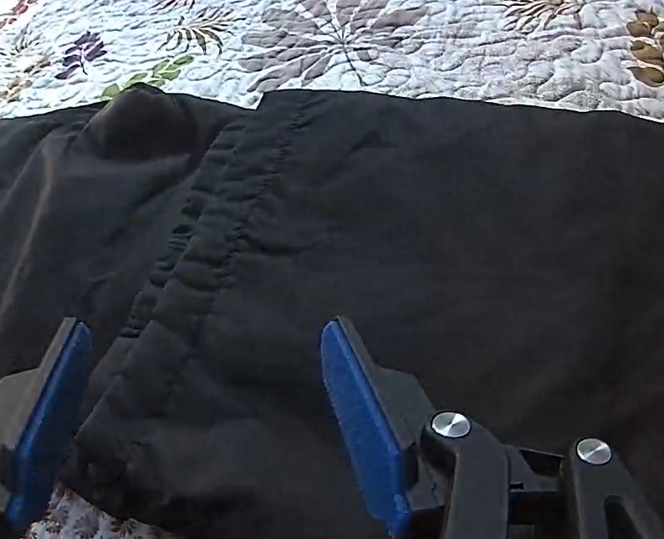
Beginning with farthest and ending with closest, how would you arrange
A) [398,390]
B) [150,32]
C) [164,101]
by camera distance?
[150,32] → [164,101] → [398,390]

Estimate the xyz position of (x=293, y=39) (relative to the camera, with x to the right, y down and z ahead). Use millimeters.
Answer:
(-26, -192, 404)

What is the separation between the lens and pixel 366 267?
0.197m

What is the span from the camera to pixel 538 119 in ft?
0.691

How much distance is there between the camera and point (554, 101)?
0.280 metres

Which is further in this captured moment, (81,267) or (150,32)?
(150,32)

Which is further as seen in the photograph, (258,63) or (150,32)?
(150,32)

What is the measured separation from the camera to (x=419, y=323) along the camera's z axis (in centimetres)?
18.0

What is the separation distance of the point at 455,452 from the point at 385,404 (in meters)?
0.018

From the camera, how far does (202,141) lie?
0.971 feet

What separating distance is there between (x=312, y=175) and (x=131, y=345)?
10.8cm

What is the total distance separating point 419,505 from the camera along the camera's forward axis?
7.3cm

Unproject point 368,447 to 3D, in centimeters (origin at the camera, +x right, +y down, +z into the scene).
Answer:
(0.8, 3.3, 9.1)

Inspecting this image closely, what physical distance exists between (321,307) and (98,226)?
149 millimetres

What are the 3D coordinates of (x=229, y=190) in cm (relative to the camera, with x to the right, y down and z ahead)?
(-4.7, -3.6, 23.1)

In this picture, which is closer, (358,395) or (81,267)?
(358,395)

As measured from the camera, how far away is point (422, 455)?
83mm

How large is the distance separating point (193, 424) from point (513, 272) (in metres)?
0.127

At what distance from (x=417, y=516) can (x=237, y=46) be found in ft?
1.388

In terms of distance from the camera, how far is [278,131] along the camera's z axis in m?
0.242

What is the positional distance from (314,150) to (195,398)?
4.76 inches

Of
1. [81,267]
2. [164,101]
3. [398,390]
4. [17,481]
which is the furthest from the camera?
[164,101]

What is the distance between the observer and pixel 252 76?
38.2 cm
